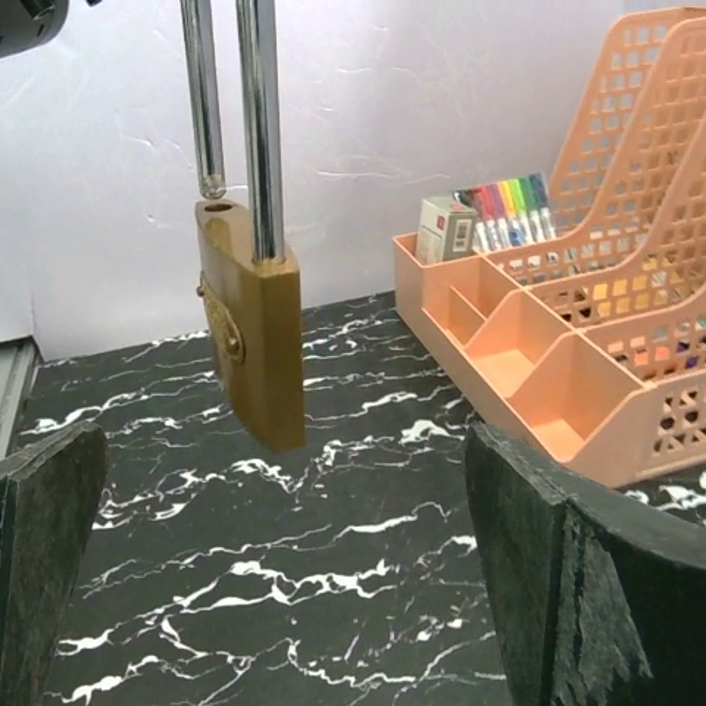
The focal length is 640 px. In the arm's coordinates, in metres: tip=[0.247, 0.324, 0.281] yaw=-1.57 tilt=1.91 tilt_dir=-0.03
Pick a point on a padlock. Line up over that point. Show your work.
Padlock: at (256, 331)
Going straight down, the gripper lands at: (280, 434)
Error right in the picture ≈ -0.001 m
Error up in the picture ≈ -0.001 m
Picture right, in the arm's axes = (cos(yaw), sin(yaw)) = (cos(-1.57), sin(-1.57)) = (0.001, -1.000)
Picture up, in the arm's axes = (-sin(yaw), cos(yaw)) = (1.000, 0.001)
Move = error right × picture right + error up × picture up = -0.001 × (0.001, -1.000) + (-0.001) × (1.000, 0.001) = (-0.001, 0.001) m
Goal = tip + move = (0.247, 0.324) + (-0.001, 0.001) = (0.246, 0.325) m
Length of the move = √((-0.001)² + 0.001²) = 0.001 m
Lined up before the move (within 0.02 m)? 0.001 < 0.02, so yes
